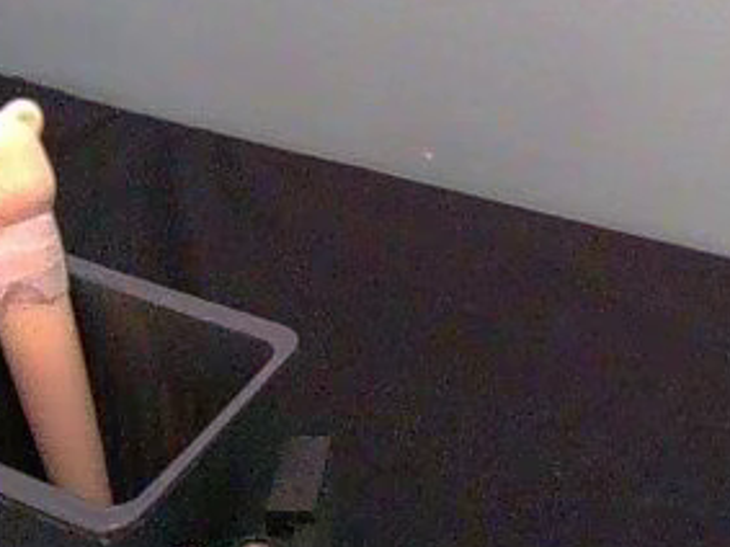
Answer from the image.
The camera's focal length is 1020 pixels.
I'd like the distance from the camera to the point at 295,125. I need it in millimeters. Close to 521 mm.
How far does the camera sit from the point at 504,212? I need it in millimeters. 466 mm, roughly.
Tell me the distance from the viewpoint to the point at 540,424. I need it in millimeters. The camera is 359 mm from the point at 540,424.
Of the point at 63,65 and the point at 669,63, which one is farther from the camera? The point at 63,65 lies farther out.
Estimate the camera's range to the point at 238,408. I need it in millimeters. Roughly 170 mm.
